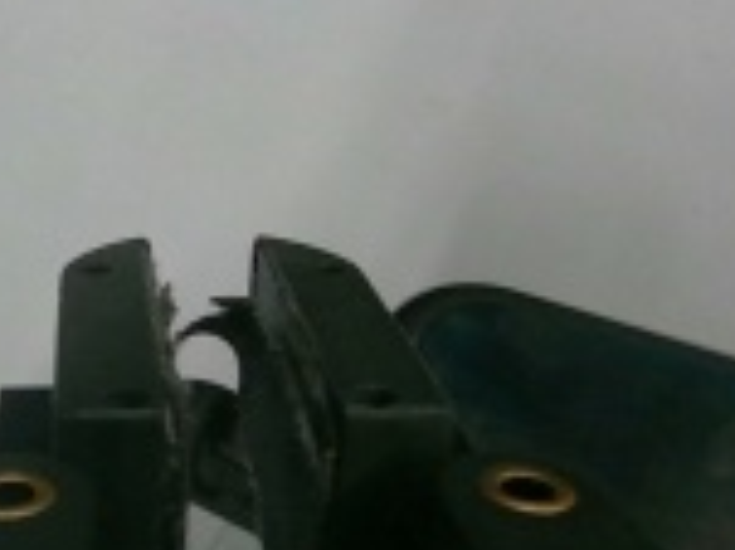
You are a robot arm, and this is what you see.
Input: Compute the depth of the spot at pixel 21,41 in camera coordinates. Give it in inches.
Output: roughly 11.2 inches
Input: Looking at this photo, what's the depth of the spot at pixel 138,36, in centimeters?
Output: roughly 30.4 centimeters
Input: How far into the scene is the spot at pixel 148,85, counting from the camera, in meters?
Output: roughly 0.295 meters
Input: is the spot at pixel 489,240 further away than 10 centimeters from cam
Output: yes
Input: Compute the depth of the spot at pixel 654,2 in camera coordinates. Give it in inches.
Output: roughly 16.4 inches
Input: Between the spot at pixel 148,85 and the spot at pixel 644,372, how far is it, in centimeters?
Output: roughly 18.3 centimeters
